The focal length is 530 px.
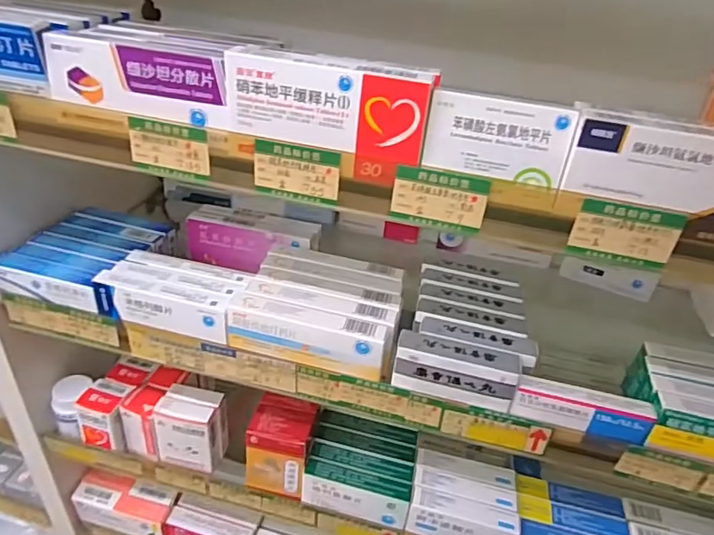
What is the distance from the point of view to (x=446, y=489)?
21.16 inches

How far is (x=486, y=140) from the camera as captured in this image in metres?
0.322

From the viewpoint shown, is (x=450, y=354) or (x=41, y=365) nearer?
(x=450, y=354)

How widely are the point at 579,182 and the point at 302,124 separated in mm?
175

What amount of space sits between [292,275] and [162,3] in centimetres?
38.6

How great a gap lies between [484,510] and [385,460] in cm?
10.8

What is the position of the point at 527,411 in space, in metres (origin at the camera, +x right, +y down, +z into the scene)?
(0.136, 0.115, 0.422)

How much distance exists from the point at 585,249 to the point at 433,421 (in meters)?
0.196

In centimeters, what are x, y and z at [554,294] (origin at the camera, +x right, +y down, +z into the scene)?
(25.2, 3.5, 67.5)

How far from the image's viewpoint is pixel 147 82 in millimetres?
362

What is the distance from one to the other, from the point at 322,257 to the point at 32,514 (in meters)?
0.573

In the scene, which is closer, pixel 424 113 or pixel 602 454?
pixel 424 113

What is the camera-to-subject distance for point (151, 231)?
558 millimetres

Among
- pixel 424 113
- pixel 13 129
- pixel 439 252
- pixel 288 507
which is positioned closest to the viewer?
pixel 424 113

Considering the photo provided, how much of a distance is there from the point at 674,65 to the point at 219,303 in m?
0.598

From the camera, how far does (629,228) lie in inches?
12.74

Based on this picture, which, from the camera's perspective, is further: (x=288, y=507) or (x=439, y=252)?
(x=439, y=252)

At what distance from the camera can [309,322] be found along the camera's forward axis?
0.430m

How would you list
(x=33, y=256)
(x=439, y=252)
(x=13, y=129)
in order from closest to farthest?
(x=13, y=129) → (x=33, y=256) → (x=439, y=252)

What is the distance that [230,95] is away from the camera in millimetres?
342

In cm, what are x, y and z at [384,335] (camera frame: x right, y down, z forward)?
(2.3, 5.4, 42.6)

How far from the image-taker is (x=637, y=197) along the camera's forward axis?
314 millimetres

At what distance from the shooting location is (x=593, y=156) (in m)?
0.308
